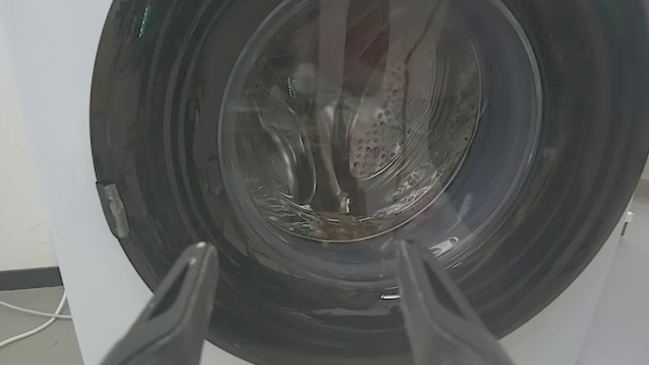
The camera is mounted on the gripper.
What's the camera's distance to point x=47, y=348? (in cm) 87.8 cm
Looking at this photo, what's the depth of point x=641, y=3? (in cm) 38.5 cm
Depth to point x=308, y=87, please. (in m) 0.439 m
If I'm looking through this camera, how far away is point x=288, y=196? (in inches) 18.9 in
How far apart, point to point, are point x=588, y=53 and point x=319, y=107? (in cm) 24.1 cm
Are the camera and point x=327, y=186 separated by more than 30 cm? Yep
